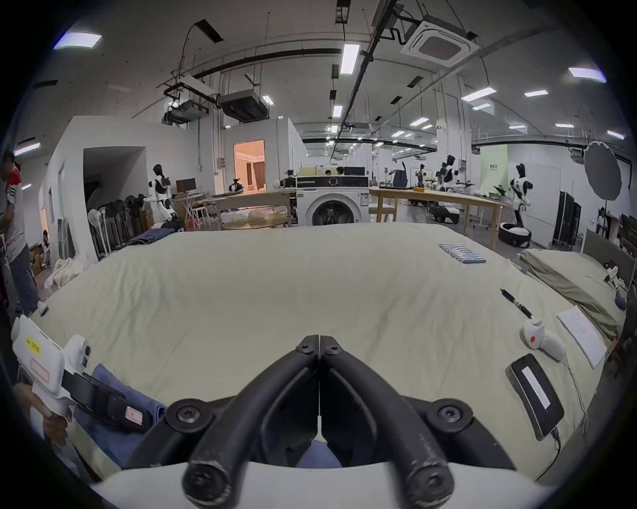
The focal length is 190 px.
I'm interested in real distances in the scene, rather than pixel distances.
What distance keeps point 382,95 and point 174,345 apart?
1035.7 centimetres

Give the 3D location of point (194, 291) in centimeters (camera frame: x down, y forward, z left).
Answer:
(9.8, 43.2, 33.4)

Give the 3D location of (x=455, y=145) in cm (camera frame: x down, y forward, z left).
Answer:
(-370.2, 456.9, -463.6)

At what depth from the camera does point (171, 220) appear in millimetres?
3028

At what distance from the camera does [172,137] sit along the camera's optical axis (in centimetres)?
376.1

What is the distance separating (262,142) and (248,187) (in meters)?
1.687

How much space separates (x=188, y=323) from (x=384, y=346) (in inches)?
15.12

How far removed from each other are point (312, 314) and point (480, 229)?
4.770 meters

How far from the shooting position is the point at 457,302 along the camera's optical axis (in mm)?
351

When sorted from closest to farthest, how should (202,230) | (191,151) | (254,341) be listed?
(254,341) → (202,230) → (191,151)

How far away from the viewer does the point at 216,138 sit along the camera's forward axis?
4.973 m

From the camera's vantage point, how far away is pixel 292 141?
20.118ft

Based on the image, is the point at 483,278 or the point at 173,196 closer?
the point at 483,278

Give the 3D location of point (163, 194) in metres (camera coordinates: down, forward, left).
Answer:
(-1.238, 2.874, 3.165)

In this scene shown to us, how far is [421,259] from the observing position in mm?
575

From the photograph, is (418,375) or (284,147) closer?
(418,375)

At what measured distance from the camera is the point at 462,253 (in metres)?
0.591

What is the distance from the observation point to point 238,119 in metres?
4.738

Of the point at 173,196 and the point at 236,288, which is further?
the point at 173,196

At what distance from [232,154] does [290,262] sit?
6854 millimetres

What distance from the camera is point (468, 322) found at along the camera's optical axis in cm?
28.8

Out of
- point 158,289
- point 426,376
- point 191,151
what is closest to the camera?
point 426,376

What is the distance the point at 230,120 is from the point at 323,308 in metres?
7.683
